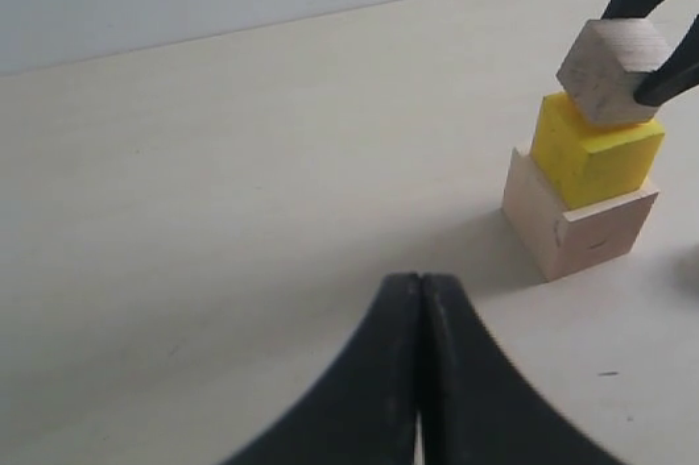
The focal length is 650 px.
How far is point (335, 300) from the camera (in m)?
0.49
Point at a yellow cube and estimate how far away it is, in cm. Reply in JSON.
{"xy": [594, 165], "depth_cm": 42.9}
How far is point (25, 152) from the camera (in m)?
0.58
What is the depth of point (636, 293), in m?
0.51
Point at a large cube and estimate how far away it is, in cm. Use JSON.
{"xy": [570, 241], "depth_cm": 47.5}
